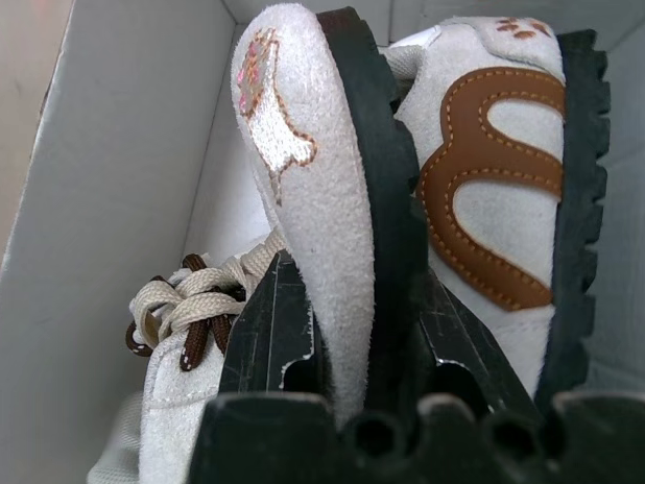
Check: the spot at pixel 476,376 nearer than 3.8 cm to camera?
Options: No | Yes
No

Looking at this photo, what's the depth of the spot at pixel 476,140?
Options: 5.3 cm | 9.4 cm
9.4 cm

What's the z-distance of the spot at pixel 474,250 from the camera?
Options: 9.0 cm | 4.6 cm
9.0 cm

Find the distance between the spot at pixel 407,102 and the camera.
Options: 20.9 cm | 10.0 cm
10.0 cm

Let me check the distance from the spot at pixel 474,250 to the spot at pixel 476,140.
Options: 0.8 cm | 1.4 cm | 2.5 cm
2.5 cm

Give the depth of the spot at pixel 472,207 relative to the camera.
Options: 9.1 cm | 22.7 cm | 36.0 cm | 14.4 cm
9.1 cm

